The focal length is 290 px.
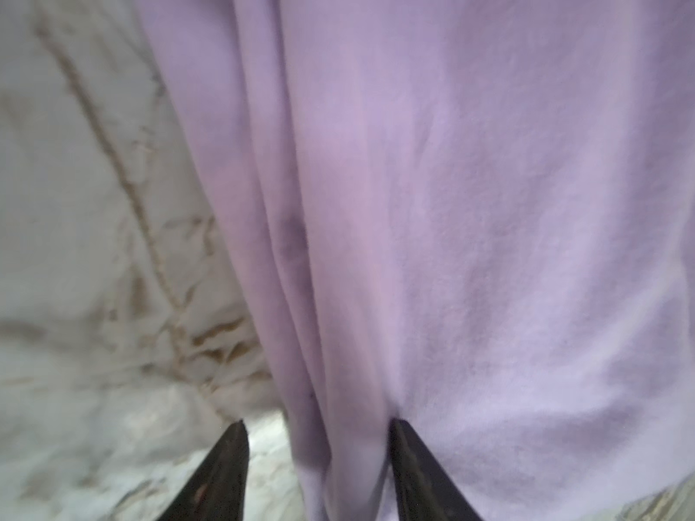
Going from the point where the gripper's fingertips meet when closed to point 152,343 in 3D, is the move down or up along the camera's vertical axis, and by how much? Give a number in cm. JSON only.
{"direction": "up", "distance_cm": 3.2}

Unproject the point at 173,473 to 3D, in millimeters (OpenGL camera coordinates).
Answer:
(-58, -66, -89)

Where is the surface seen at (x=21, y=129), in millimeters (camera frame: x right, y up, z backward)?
(-80, 30, -65)

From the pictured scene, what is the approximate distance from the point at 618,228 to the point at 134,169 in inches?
5.41

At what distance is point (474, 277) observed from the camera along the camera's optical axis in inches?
3.57

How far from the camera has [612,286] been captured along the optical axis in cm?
9.6

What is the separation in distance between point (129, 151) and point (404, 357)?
3.95 inches

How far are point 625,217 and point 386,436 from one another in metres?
0.093

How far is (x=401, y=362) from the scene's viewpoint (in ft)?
0.329

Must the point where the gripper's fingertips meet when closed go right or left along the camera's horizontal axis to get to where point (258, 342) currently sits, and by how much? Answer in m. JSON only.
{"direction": "left", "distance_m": 0.020}

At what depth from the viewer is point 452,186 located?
86 millimetres

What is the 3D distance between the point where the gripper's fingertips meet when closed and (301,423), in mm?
11

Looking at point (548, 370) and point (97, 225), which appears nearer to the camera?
point (97, 225)

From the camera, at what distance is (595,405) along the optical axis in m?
0.105

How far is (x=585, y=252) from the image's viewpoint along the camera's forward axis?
0.092 metres

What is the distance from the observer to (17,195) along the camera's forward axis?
66 mm

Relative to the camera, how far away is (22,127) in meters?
0.066

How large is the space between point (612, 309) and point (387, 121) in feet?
0.285

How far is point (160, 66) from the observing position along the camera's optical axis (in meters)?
0.074

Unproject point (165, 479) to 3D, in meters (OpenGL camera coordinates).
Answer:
(-0.060, -0.067, -0.088)

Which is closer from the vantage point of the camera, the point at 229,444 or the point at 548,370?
the point at 229,444

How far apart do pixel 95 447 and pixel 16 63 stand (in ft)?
0.321

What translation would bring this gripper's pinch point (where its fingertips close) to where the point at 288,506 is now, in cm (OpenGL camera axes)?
(-1.3, -3.2, -1.4)
